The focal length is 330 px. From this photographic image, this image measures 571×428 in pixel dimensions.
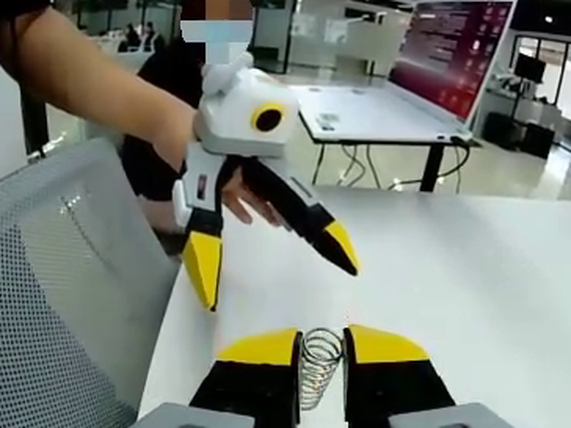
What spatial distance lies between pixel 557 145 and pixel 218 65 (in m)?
6.23

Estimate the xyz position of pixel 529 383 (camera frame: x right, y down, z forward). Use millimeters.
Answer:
(236, 178, 235)

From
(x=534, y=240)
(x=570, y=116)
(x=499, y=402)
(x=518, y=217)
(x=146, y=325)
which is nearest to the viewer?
(x=499, y=402)

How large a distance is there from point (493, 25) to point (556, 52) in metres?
6.35

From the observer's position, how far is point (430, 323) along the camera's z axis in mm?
322

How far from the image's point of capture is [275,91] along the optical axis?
242 mm

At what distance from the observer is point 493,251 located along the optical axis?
0.45 metres

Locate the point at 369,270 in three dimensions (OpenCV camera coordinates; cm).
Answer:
(10.3, 7.1, 40.1)

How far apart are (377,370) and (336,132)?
0.39 metres

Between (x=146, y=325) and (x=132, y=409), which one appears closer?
(x=132, y=409)

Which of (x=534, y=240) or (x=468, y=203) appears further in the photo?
(x=468, y=203)

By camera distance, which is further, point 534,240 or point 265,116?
point 534,240

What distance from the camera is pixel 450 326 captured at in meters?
0.32

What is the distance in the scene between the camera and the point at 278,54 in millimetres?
5272

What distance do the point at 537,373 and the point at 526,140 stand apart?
205.61 inches

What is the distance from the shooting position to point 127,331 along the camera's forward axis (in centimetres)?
27.0

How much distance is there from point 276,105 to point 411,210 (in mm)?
384

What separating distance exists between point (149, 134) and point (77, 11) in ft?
22.15

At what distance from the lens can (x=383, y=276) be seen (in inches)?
15.43

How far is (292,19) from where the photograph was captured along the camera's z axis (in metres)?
5.06

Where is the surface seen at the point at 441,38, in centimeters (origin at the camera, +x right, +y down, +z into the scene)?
(29.3, -33.0, 51.8)

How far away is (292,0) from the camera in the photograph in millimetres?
4919

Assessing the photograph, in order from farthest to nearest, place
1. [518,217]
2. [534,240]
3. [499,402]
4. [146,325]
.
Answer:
[518,217] > [534,240] > [146,325] > [499,402]
